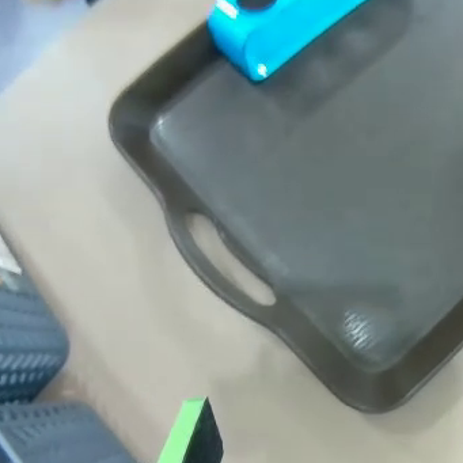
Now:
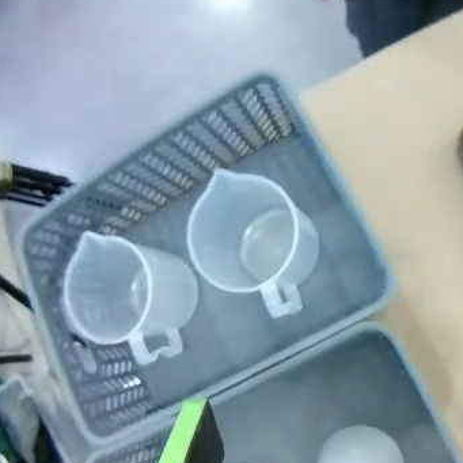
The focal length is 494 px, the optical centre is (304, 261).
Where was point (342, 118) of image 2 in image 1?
[3, 144]
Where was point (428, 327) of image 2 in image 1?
[130, 380]
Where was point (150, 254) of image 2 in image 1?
out of view
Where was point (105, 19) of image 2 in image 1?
out of view
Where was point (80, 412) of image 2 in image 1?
out of view
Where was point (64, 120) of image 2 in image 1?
out of view
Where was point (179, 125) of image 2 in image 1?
out of view
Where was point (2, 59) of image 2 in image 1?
out of view
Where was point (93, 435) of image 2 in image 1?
out of view
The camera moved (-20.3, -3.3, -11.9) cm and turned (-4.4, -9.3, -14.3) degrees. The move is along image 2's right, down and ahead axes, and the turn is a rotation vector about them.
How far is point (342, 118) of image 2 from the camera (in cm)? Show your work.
Same point in image 1: (3, 144)
Lens distortion: too large to triangulate
Estimated depth ≈ 50.8 cm
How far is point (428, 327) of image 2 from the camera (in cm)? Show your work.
Same point in image 1: (130, 380)
Lens distortion: too large to triangulate
Estimated depth ≈ 47.0 cm
